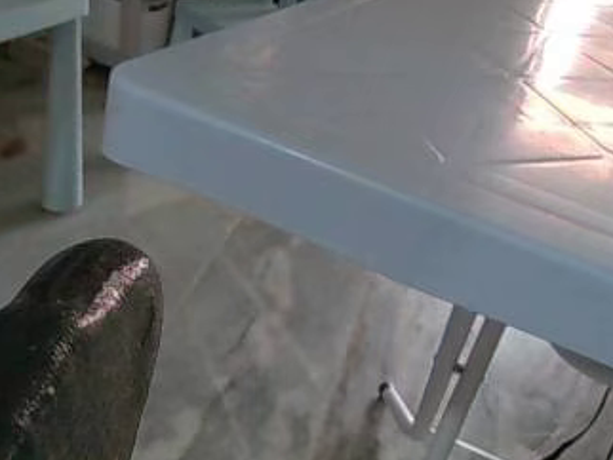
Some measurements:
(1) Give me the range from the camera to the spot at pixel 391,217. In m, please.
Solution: I'd say 0.317 metres.
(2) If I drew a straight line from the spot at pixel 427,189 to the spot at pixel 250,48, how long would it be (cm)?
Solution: My estimate is 16.5 centimetres.
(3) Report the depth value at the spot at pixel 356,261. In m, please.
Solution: Its depth is about 0.329 metres.
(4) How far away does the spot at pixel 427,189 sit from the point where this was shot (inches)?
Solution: About 12.8 inches from the camera.
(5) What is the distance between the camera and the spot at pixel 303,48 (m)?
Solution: The camera is 0.461 metres from the spot at pixel 303,48.
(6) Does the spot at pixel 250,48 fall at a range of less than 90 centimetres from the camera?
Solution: yep
